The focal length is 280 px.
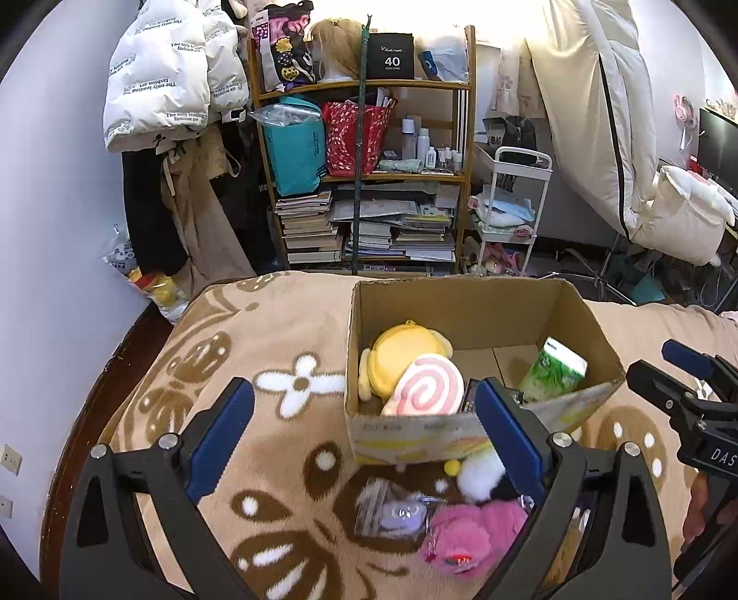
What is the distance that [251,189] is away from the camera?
3.210 feet

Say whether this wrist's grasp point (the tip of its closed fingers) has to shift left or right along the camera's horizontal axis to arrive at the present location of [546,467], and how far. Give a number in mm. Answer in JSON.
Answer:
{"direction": "right", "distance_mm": 50}

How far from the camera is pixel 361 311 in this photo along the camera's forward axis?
29.5cm

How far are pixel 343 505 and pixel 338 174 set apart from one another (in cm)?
89.5

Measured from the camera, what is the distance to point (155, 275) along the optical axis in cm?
81.7

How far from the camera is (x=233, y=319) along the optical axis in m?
0.411

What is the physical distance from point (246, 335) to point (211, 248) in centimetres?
71.7

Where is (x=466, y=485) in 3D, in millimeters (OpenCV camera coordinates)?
(87, 158, 195)

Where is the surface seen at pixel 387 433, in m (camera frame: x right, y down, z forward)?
(0.015, 0.090, 0.180)

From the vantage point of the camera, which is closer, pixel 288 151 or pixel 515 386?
pixel 515 386

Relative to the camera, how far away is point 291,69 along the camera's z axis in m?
0.641

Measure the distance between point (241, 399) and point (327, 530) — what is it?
193 mm

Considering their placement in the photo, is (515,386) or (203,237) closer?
(515,386)

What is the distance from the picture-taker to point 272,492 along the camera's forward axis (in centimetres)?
21.5

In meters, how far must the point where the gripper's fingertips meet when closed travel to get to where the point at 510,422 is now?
0.071

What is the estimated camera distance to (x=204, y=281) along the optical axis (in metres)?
0.969

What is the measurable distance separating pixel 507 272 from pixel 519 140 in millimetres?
515

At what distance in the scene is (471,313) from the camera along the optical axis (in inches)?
11.71

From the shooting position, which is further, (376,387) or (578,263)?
(578,263)

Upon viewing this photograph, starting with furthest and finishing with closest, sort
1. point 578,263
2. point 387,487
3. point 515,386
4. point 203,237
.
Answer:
point 578,263 → point 203,237 → point 515,386 → point 387,487

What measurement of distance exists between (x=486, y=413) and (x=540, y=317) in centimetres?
26.4

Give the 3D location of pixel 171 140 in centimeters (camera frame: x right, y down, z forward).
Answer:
(-54.6, -45.3, 56.9)

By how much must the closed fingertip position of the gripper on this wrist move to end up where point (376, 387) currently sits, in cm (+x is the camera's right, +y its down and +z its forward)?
(1.1, 4.8, 13.3)

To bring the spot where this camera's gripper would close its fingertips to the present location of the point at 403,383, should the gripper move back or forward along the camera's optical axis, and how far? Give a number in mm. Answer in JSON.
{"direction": "forward", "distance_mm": 91}

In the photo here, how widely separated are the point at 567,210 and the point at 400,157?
35.60 inches

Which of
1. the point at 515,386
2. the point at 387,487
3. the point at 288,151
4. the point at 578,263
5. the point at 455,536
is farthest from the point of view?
the point at 578,263

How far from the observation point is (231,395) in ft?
0.300
